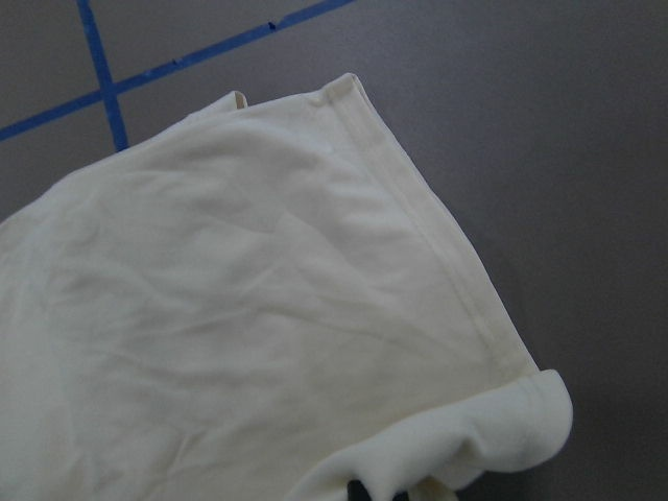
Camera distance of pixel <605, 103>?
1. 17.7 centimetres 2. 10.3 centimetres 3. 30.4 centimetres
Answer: 3.
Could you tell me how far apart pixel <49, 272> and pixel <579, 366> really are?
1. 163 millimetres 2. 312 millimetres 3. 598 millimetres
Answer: 2.
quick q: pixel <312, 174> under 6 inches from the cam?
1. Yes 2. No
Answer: 2.
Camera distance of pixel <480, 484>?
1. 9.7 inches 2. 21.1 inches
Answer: 1.
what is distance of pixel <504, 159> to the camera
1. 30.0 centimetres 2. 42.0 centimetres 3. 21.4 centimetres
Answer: 1.
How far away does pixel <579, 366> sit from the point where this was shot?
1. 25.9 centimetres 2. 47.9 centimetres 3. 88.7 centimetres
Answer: 1.
